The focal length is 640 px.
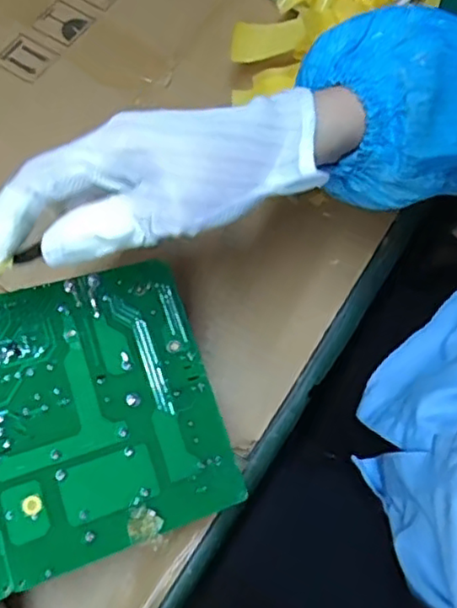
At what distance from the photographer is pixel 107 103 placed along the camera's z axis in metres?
0.467

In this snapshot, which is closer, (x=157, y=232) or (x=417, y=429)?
(x=157, y=232)

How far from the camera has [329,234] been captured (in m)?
0.441

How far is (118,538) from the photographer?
1.032 feet

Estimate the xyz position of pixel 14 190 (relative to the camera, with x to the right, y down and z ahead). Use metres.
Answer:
(-0.092, -0.049, 0.267)

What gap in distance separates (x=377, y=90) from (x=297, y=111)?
0.139 feet

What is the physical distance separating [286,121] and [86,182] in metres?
0.094

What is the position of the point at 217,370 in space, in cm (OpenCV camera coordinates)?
(-0.7, 4.0, 40.0)

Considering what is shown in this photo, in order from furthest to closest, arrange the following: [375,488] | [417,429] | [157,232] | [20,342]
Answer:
[375,488]
[417,429]
[20,342]
[157,232]

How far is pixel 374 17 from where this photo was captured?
1.099 ft

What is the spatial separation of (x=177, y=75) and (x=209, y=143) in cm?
23.8

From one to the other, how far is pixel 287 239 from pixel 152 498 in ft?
0.627

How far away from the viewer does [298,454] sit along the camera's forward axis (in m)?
0.532

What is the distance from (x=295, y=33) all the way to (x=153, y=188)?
0.227m

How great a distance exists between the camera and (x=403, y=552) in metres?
0.460

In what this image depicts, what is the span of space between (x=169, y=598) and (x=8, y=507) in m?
0.115

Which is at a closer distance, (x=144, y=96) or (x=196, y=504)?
(x=196, y=504)

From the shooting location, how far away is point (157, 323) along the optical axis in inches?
14.04

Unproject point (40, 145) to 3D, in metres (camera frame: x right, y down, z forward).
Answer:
(-0.137, -0.116, 0.453)

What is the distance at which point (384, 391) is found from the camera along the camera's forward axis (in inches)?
21.30

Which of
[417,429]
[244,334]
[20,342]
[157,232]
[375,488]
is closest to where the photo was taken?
[157,232]

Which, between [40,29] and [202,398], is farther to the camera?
[40,29]

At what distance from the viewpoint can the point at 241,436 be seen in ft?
1.268
